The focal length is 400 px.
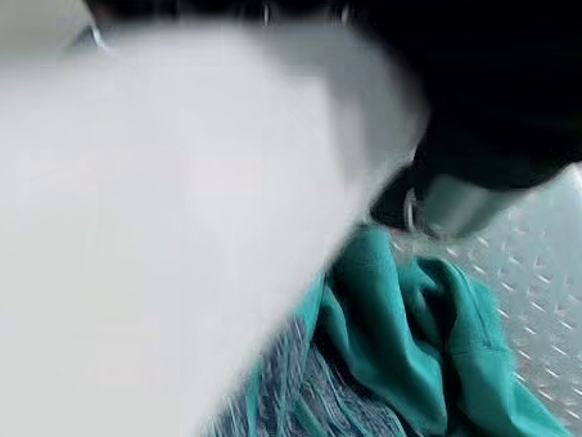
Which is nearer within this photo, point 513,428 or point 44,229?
point 44,229

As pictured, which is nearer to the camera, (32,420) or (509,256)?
(32,420)

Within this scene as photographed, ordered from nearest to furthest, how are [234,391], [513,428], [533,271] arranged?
[234,391] → [513,428] → [533,271]

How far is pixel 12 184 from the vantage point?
0.203 ft

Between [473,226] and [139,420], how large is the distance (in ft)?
0.266

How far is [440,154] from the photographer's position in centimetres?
8.1

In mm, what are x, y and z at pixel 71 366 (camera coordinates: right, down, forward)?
(-35, 24, 62)

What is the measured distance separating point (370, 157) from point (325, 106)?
1.4cm

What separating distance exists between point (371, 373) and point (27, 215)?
136 millimetres

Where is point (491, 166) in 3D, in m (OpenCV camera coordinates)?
(0.037, -0.009, 0.077)

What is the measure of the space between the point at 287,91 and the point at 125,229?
3.6cm

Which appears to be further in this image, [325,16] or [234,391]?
[234,391]

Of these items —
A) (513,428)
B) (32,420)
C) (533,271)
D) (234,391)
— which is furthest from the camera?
(533,271)

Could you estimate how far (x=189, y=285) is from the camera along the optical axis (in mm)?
69

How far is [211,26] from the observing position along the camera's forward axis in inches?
2.68

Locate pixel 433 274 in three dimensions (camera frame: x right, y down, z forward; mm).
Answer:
(64, 25, 183)

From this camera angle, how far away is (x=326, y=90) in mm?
71

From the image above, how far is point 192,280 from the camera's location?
0.070 metres

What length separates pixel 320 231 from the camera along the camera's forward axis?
7.5cm

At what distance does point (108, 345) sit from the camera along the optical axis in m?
0.065

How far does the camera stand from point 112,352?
0.065 m

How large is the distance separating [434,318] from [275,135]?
0.442ft

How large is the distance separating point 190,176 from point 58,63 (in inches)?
1.23
